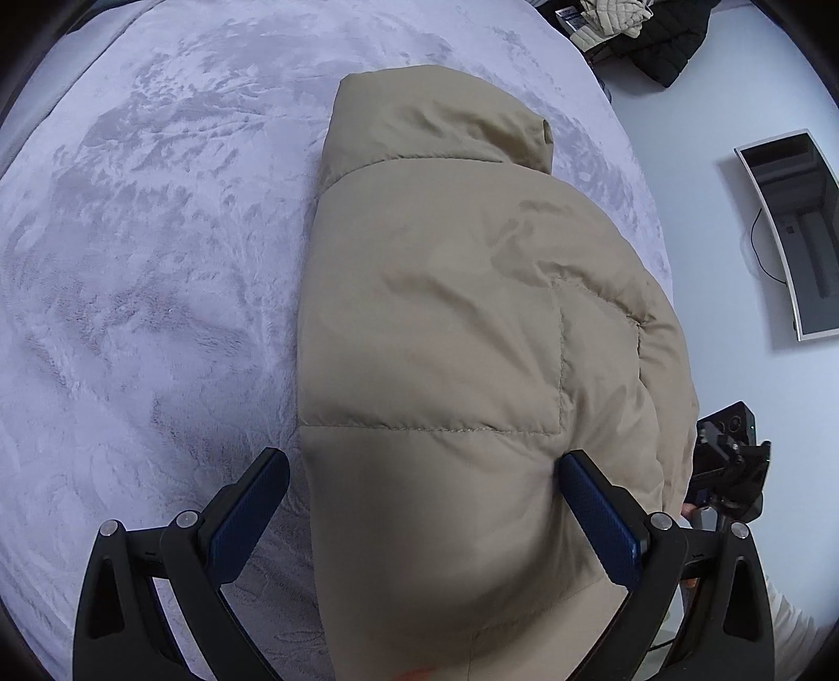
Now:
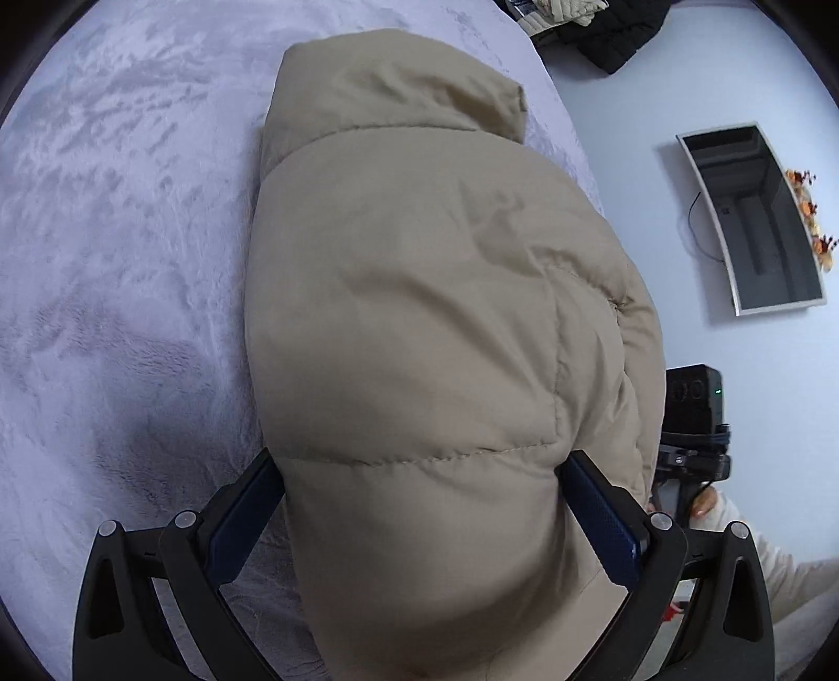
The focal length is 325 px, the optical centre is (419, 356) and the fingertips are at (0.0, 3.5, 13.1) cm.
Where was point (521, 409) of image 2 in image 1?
[524, 396]
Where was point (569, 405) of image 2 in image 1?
[574, 401]
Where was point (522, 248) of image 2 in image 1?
[530, 263]
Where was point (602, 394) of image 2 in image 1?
[614, 399]
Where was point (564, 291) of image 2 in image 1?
[569, 300]
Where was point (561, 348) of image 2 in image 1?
[566, 349]
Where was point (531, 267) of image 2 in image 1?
[538, 279]
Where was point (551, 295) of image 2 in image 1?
[555, 302]
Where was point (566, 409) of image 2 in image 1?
[571, 404]
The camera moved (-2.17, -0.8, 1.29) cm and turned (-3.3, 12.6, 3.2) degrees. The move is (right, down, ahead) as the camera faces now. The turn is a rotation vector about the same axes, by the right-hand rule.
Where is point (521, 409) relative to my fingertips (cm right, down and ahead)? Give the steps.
Same point in image 1: (524, 396)
Lens distortion: small
Without the rotation = (524, 396) rotated by (3.3, -12.6, -3.2) degrees = (450, 372)
Disparity in x = 450 − 521 = -71 px
Pixels from centre = 450 − 419 = 31 px
Depth = (focal length × move right − pixels from centre × move ahead) ÷ disparity = (325 × (-2.17) − 31 × 1.29) ÷ (-71) = (-705.25 − 39.99) ÷ (-71) = -745.24 ÷ (-71) = 10.5 cm
Right of the camera = (x − centre x) × depth ÷ focal length = (521 − 419) × 10.5 ÷ 325 = 3.3 cm
Down from the camera = (y − centre y) × depth ÷ focal length = (409 − 356) × 10.5 ÷ 325 = 1.7 cm
Offset = (right, down, depth) − fingertips = (3.3, 1.7, 10.5) − (0.0, 3.5, 13.1) = (3.3, -1.8, -2.6) cm
Is that point where the fingertips would close? no
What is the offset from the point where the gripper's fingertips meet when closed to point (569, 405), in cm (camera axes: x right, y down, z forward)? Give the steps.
Same point in image 1: (574, 401)
Lens distortion: small
Without the rotation = (574, 401) rotated by (3.3, -12.6, -3.2) degrees = (494, 373)
Disparity in x = 494 − 569 = -75 px
Pixels from centre = 494 − 419 = 75 px
Depth = (focal length × move right − pixels from centre × move ahead) ÷ disparity = (325 × (-2.17) − 75 × 1.29) ÷ (-75) = (-705.25 − 96.75) ÷ (-75) = -802 ÷ (-75) = 10.7 cm
Right of the camera ≈ 5.4 cm
Down from the camera ≈ 1.8 cm
Offset = (right, down, depth) − fingertips = (5.4, 1.8, 10.7) − (0.0, 3.5, 13.1) = (5.4, -1.7, -2.4) cm
Is that point where the fingertips would close? no
